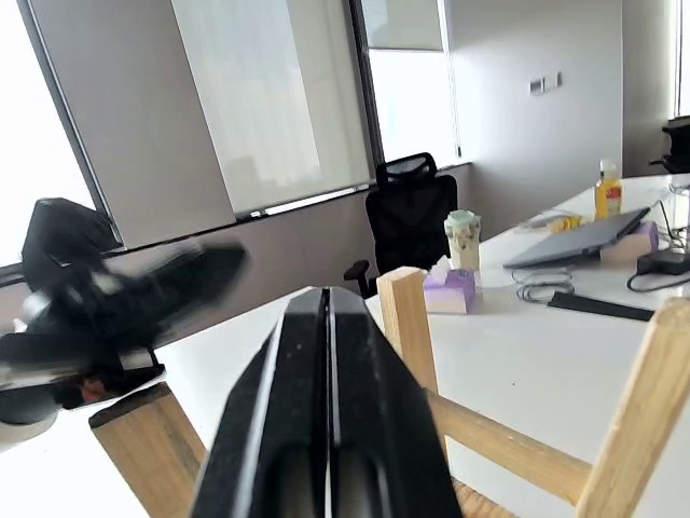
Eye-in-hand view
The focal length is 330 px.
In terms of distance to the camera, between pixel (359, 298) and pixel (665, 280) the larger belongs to pixel (665, 280).
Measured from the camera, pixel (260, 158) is 1657 millimeters away.
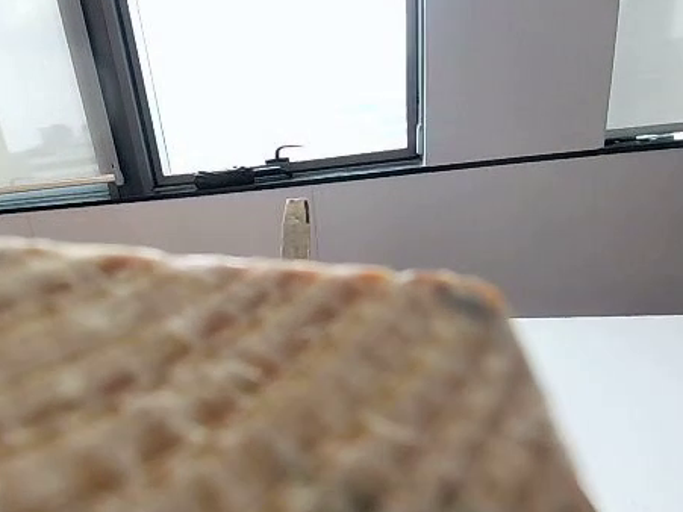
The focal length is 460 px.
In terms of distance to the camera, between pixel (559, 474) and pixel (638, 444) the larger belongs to pixel (638, 444).
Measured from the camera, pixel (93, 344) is 57 millimeters away.
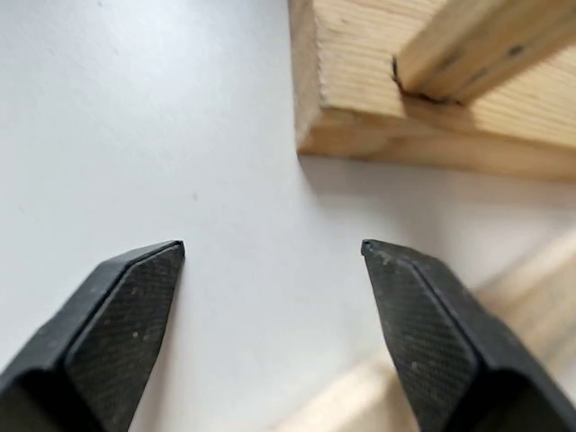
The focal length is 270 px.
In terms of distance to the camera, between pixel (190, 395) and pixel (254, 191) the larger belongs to pixel (254, 191).
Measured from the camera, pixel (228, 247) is 103 millimeters away.
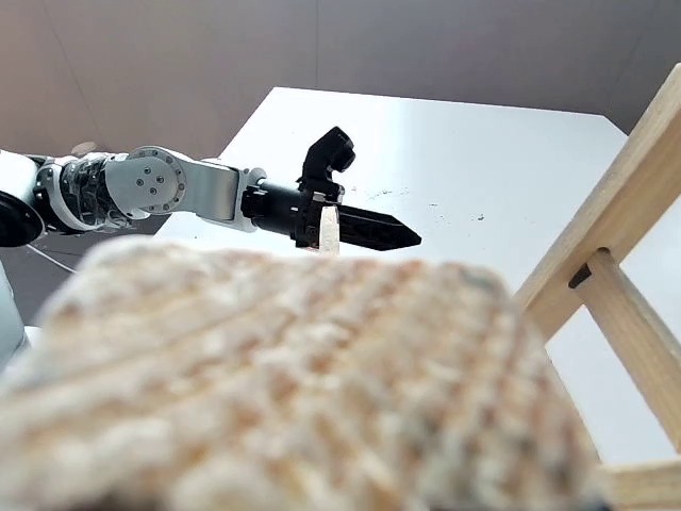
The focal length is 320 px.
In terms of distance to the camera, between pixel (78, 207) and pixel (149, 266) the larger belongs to pixel (78, 207).
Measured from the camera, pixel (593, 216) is 179 millimeters away.
